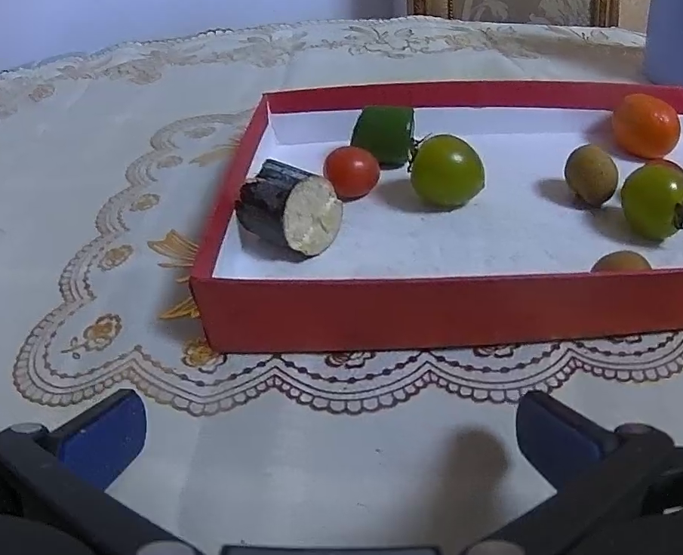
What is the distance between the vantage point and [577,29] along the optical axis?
1.957ft

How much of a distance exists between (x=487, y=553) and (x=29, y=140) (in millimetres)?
465

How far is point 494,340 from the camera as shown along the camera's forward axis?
19.2 cm

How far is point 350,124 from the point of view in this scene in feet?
1.091

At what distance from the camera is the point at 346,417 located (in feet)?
0.574

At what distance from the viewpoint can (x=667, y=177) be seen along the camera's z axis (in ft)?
0.729

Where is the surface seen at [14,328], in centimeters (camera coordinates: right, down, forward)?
(-14.3, 2.3, 21.7)

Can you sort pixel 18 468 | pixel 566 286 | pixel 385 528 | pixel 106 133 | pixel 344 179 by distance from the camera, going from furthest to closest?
pixel 106 133, pixel 344 179, pixel 566 286, pixel 385 528, pixel 18 468

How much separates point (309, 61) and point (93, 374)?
0.380 meters

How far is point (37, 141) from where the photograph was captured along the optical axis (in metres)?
0.402

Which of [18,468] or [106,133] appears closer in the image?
[18,468]

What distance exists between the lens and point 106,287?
23.6cm

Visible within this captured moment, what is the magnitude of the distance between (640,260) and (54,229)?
28.7cm

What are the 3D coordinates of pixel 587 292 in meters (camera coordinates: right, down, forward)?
(0.082, 0.005, 0.176)

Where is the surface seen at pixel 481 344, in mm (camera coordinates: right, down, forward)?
(49, 24, 195)

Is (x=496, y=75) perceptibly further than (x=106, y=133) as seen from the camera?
Yes

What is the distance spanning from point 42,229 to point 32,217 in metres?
0.022

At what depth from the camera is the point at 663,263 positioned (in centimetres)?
22.4

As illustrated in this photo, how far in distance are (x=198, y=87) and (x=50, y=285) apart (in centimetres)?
27.5

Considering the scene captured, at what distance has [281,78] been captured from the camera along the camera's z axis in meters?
0.456

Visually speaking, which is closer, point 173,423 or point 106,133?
point 173,423

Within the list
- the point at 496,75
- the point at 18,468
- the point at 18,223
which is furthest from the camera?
the point at 496,75

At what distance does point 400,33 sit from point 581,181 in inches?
15.48
